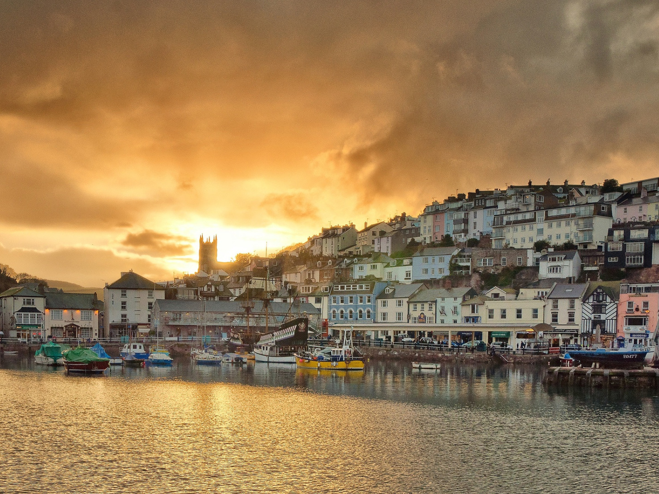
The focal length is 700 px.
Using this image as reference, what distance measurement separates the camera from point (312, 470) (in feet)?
93.9

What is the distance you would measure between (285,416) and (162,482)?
49.9 ft

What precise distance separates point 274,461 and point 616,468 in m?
14.4

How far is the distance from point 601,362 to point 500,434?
29.6m

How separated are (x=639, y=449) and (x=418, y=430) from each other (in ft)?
35.0

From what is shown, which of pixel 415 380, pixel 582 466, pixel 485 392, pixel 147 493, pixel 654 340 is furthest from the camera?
pixel 654 340

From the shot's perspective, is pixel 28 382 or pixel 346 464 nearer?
pixel 346 464

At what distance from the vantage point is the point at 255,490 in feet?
83.8

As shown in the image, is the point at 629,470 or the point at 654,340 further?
the point at 654,340

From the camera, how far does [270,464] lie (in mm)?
29426

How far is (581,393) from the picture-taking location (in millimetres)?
53509

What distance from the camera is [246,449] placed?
106ft

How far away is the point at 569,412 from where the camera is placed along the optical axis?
1711 inches

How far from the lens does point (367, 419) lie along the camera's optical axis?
40.1m

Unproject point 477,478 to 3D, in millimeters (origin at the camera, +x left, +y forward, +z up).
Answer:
(-5773, 27373, -9071)

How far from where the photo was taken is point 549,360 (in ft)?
252

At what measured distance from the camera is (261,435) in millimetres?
35538

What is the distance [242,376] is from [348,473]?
38933 millimetres

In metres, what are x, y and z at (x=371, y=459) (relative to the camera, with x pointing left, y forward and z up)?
(-1.82, 30.45, -9.25)

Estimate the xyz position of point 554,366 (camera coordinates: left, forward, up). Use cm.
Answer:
(-2359, 7337, -1252)

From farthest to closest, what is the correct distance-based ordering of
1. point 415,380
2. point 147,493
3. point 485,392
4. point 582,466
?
point 415,380
point 485,392
point 582,466
point 147,493

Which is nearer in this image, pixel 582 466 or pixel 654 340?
pixel 582 466

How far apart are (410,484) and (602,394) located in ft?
104
